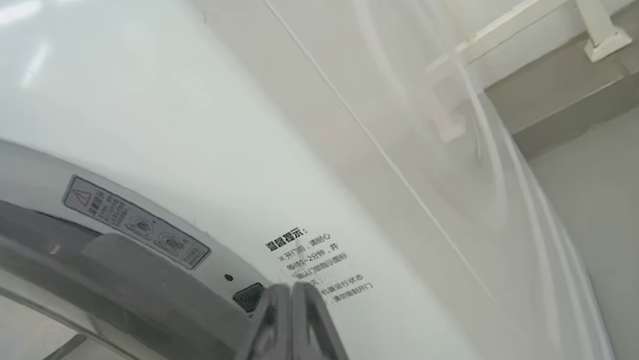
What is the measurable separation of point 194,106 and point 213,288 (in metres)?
0.064

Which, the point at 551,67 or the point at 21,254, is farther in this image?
the point at 551,67

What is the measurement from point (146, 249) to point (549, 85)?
962 millimetres

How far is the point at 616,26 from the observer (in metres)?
0.931

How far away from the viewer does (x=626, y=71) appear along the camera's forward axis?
837mm

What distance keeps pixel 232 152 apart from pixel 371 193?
52mm

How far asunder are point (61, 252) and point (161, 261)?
0.033m

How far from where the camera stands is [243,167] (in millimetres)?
146

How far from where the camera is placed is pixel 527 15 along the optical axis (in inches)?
34.62

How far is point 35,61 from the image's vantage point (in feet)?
0.452

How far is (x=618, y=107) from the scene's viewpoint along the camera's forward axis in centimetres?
85.3

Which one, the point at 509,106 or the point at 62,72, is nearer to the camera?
the point at 62,72

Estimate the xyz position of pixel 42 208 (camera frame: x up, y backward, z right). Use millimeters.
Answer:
(-9, -148, -96)

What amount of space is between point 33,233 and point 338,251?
4.06 inches

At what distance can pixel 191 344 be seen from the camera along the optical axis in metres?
0.145

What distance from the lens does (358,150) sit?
0.171m

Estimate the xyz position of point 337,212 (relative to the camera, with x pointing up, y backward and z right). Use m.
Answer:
(-0.011, -0.151, 0.006)

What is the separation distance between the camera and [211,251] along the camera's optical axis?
15.4 centimetres

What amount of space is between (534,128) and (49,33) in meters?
0.912

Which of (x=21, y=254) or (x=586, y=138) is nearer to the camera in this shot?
(x=21, y=254)

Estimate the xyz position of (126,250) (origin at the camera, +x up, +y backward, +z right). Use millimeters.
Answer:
(-24, -150, -67)
